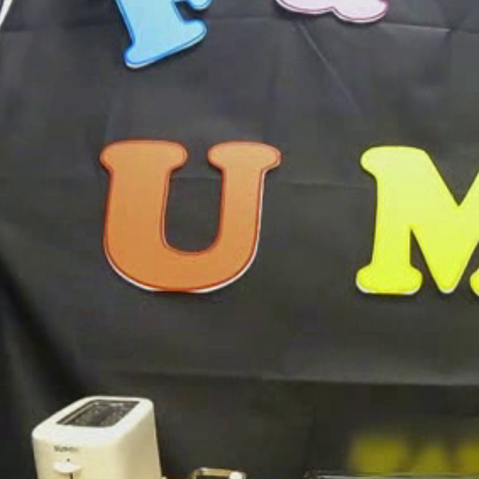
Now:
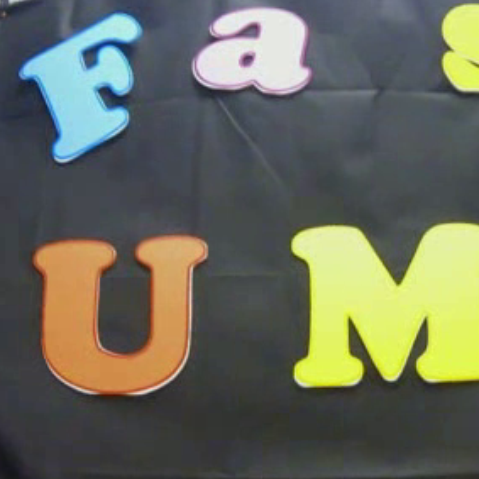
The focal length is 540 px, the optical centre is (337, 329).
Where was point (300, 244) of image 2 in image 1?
[369, 160]
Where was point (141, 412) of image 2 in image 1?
[201, 310]
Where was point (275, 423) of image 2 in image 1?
[332, 328]
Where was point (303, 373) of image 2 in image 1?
[365, 279]
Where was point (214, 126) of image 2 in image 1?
[291, 45]
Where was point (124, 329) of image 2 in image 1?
[191, 227]
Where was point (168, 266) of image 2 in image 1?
[240, 169]
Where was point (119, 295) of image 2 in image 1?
[188, 194]
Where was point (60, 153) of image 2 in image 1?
[132, 59]
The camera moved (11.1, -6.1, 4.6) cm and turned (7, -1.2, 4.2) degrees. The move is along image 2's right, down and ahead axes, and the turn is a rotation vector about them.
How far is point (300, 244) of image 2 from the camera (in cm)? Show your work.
In image 1: (369, 160)
Lens distortion: too large to triangulate
Estimated depth ≈ 82.2 cm
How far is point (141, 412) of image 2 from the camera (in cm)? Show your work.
In image 1: (201, 310)
Lens distortion: too large to triangulate
Estimated depth ≈ 79.5 cm
